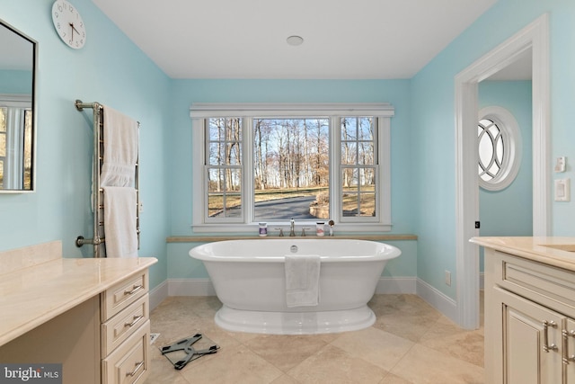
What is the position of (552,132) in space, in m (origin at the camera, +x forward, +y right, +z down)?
(1.58, 1.48, -0.33)

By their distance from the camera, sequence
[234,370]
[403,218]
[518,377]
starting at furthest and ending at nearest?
[403,218] → [234,370] → [518,377]

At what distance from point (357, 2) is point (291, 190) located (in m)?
2.04

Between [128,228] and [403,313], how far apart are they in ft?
8.19

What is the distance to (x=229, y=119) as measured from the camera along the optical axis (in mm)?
3369

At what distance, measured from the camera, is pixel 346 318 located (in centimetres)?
240

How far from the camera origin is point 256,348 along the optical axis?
2.09 meters

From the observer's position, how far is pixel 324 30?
91.0 inches

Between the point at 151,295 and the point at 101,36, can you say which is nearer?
the point at 101,36

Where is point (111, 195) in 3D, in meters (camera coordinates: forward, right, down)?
(1.92, -1.19, 0.02)

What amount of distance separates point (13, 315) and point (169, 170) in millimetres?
2476

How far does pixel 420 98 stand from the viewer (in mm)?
3111

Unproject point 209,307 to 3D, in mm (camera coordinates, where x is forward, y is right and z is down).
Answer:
(2848, -782, 1157)

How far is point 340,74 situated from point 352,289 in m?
2.26

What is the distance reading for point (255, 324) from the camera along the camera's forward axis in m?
2.36

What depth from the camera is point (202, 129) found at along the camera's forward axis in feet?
10.8

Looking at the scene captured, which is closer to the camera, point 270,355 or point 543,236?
point 543,236

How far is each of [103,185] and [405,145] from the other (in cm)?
302

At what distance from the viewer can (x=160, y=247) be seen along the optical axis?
3.01m

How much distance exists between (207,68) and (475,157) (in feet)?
8.91

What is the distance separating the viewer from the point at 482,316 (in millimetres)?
2619

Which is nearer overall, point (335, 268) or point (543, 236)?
point (543, 236)

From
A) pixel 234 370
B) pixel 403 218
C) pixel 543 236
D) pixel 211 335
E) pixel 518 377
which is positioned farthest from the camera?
pixel 403 218
